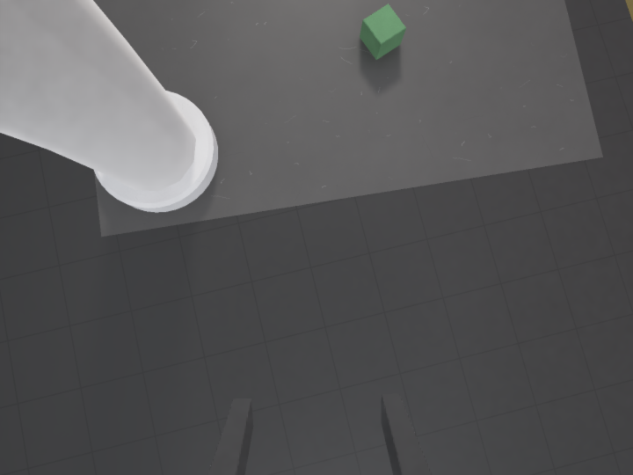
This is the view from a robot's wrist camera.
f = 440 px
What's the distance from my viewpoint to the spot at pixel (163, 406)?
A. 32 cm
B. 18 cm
A

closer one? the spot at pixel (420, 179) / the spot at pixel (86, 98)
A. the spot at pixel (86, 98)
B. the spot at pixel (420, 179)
A

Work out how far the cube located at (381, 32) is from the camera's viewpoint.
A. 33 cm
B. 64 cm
A

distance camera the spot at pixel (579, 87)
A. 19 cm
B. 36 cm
B

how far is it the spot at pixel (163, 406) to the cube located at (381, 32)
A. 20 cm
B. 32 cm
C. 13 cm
B

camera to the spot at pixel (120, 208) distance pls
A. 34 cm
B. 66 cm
A

